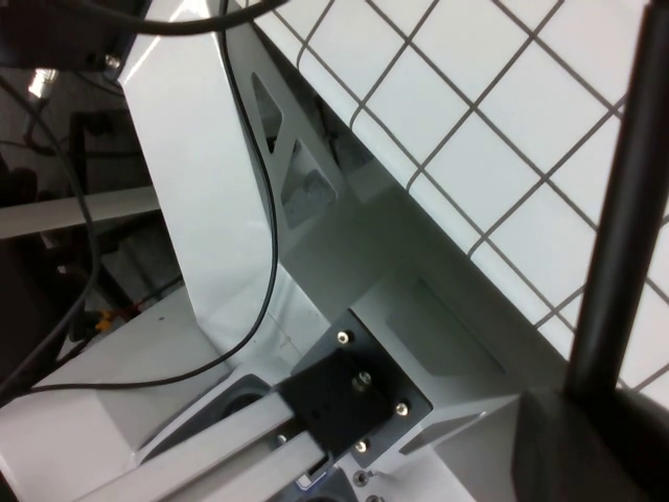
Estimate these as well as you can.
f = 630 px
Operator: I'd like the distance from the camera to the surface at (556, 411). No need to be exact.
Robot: 11 cm
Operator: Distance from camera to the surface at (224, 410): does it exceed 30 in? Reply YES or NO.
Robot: NO
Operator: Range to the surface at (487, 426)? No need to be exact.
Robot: 49 cm
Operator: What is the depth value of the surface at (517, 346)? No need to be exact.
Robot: 52 cm
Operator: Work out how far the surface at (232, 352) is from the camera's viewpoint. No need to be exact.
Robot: 55 cm
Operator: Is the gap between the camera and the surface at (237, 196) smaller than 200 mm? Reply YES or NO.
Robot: NO
